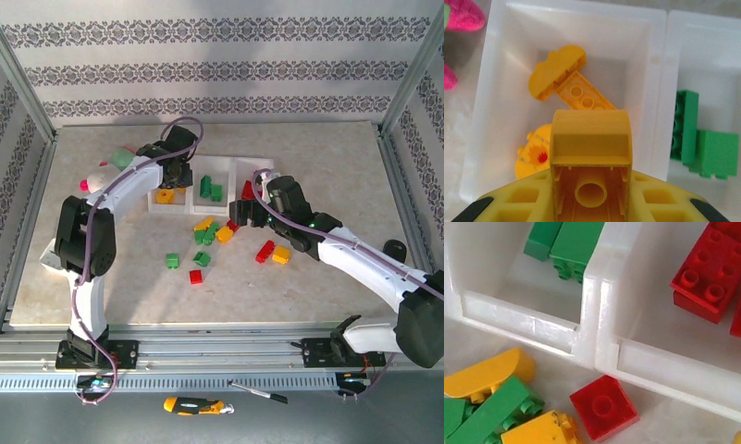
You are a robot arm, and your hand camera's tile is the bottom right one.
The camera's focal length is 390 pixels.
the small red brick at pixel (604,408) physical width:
0.032 m.
